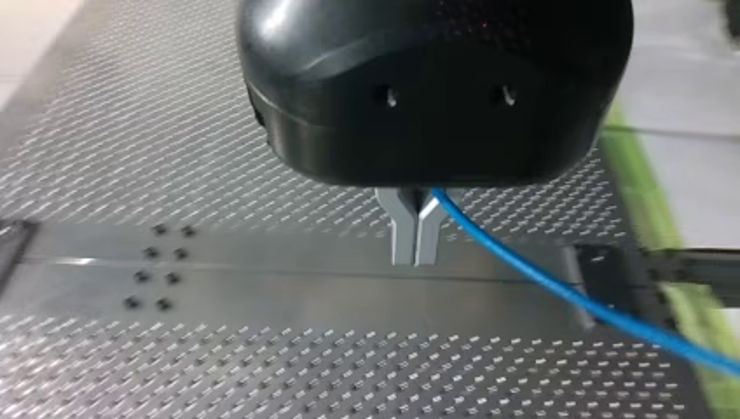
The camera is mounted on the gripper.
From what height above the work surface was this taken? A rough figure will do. Approximately 0.45 m
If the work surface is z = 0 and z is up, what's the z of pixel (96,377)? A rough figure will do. Approximately 0.00 m
